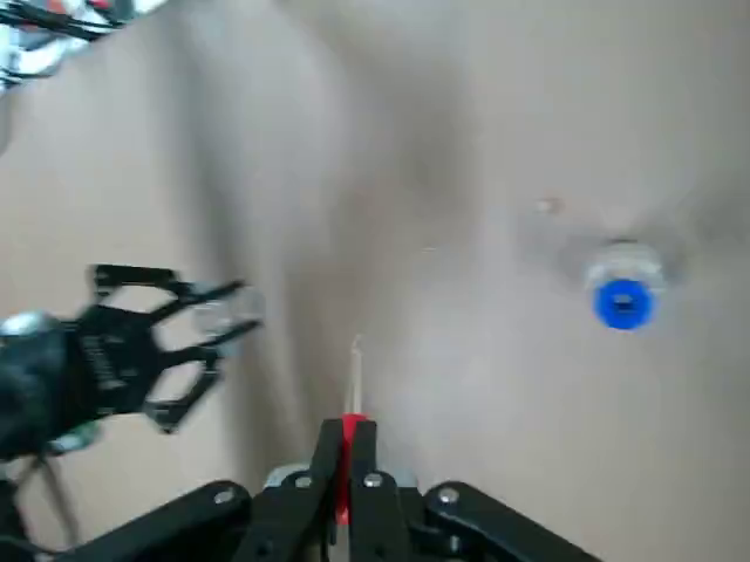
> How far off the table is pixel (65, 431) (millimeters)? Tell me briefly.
Its height is 318 mm.
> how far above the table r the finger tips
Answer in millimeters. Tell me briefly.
The drop is 329 mm.
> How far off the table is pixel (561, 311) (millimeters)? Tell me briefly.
Its height is 0 mm.
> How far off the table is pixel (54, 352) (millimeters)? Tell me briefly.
It's 308 mm up.
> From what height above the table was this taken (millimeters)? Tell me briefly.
The camera is at 444 mm.
